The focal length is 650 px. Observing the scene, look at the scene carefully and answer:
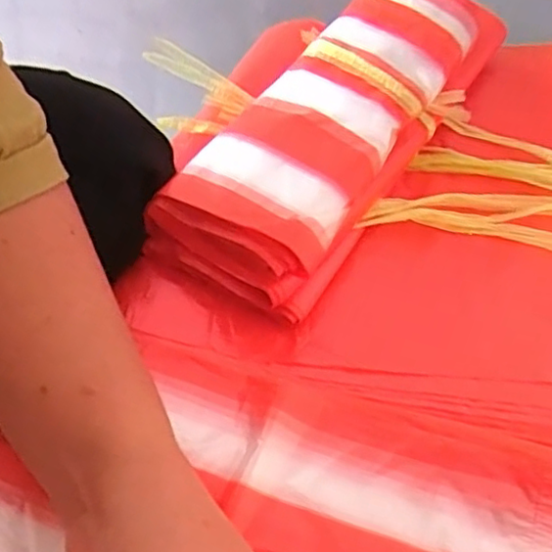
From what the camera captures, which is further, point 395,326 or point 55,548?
point 395,326

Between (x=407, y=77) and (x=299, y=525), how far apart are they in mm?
308

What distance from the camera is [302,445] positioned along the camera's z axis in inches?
12.82

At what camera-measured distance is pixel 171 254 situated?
1.311ft

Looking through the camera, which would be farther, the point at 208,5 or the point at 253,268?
the point at 208,5

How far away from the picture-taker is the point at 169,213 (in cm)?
38.6

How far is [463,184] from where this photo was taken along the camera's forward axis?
0.479 m

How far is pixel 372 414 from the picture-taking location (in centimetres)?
34.1

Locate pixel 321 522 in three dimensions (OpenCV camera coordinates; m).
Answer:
(0.022, 0.118, 0.305)

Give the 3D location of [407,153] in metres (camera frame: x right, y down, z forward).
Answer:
(0.094, -0.087, 0.473)

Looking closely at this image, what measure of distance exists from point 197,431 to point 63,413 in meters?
0.081

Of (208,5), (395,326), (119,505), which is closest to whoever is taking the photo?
(119,505)

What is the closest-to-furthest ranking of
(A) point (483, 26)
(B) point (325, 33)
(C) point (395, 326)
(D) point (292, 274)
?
(D) point (292, 274) → (C) point (395, 326) → (B) point (325, 33) → (A) point (483, 26)

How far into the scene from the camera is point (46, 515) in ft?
0.980

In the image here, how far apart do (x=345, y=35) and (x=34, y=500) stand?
0.367 metres

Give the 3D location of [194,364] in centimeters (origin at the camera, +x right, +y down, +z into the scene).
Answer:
(-4.4, 4.8, 34.8)

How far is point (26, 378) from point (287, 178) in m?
0.194

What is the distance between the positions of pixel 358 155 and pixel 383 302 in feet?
0.307

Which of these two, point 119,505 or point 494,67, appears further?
point 494,67

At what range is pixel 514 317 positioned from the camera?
41.2 centimetres

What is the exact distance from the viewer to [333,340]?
15.31 inches

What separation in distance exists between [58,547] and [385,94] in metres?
0.338

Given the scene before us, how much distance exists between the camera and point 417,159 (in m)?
0.496
